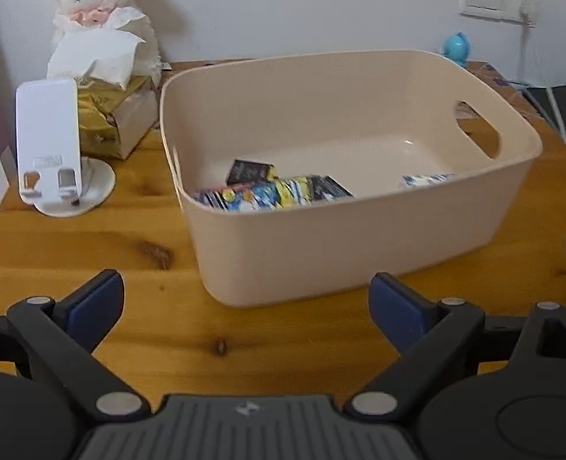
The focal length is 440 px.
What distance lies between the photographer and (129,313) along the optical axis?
1.067 ft

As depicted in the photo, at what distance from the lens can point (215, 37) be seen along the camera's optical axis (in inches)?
24.21

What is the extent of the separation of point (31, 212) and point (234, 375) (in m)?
0.27

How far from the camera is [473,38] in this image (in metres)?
0.66

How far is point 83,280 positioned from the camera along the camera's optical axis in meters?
0.34

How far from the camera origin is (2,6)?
0.51 metres

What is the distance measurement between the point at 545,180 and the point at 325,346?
1.142 ft

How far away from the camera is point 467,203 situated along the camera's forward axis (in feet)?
0.96

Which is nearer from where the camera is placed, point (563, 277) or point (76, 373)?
point (76, 373)

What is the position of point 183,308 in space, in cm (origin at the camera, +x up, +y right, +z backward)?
(-6.3, -7.7, -33.3)

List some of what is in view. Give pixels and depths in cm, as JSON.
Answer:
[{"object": "wooden table", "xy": [143, 306], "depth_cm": 33.1}, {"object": "white phone stand", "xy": [55, 148], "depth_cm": 35.4}, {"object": "gold tissue box", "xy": [113, 119], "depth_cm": 42.1}, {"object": "beige plastic bin", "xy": [364, 236], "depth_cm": 28.0}]

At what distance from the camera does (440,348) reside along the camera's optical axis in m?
0.08

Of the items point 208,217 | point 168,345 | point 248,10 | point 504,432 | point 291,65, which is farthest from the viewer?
point 248,10

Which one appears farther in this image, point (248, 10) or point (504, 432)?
point (248, 10)

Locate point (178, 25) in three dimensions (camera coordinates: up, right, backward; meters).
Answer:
(0.307, -0.157, -0.593)

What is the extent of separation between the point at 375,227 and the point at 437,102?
230mm

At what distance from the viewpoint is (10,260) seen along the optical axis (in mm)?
350

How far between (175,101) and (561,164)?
0.48 m
